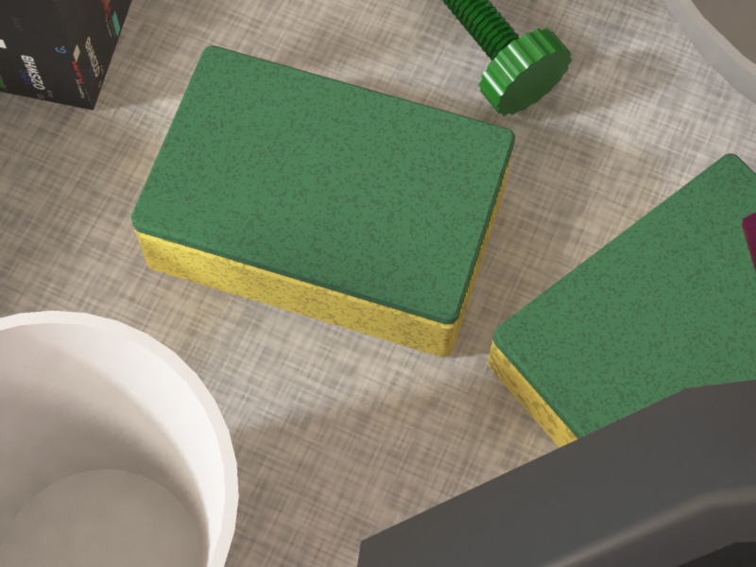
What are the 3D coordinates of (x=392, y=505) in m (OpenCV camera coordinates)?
(0.004, 0.062, 0.390)

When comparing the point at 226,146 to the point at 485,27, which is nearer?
the point at 226,146

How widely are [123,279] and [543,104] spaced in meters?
0.143

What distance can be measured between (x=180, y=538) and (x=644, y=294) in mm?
146

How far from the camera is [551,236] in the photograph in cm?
42.3

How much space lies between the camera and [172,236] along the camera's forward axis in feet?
1.268

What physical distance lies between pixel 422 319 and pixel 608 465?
197 millimetres

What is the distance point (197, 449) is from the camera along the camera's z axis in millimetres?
339

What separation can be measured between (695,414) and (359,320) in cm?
21.9

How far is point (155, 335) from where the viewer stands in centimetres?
40.9

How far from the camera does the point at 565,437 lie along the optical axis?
38.4 centimetres

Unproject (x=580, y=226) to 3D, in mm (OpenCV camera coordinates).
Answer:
(62, -18, 424)

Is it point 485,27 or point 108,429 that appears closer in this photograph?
point 108,429

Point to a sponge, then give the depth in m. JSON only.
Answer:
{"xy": [324, 199], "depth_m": 0.390}

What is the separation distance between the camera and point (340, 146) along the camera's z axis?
39.7cm

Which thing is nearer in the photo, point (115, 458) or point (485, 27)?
point (115, 458)

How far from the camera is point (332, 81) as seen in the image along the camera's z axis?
1.330 feet

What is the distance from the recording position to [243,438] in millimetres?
397
